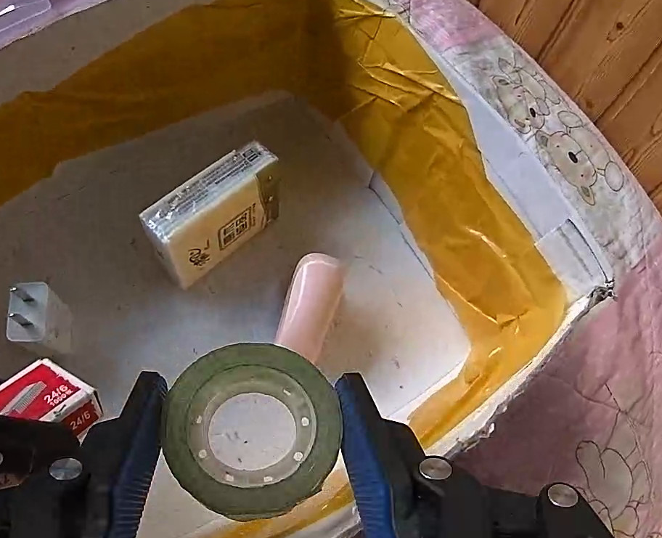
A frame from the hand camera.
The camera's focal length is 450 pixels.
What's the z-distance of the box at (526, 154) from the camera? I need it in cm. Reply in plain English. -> I'd say 17 cm.
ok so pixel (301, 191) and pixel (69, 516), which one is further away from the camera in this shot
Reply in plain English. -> Pixel (301, 191), I'd say.
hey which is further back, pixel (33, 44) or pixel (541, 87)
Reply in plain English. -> My answer is pixel (541, 87).
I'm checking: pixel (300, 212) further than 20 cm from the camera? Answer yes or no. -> yes
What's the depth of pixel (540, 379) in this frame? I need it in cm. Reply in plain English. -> It's roughly 27 cm from the lens.
